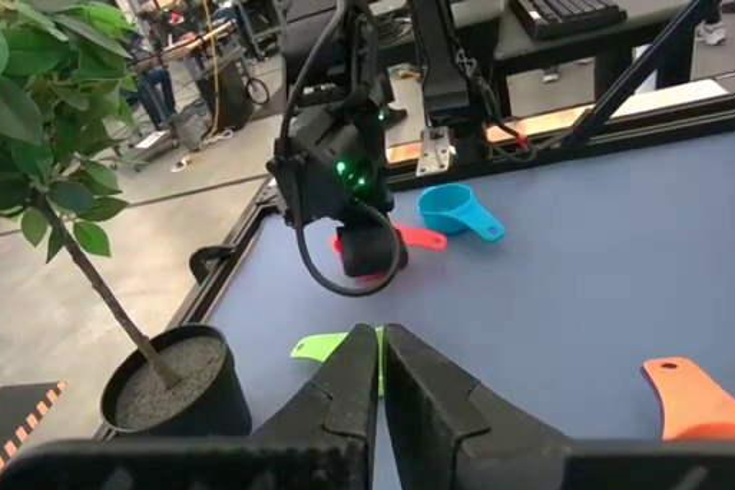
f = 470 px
Report the distance the orange measuring cup located at (702, 413) lies ahead of the fingertips along the gripper's heading. No need to be exact. Reply in plain English. -> The orange measuring cup located at (702, 413) is 133 mm ahead.
How far do I shift left or right to line up with the orange measuring cup located at (702, 413)? No need to be exact. Reply in plain English. -> Approximately 209 mm to the right.
up/down in my cam frame to face the orange measuring cup located at (702, 413)
Reply in plain English. -> Down, in the camera frame.
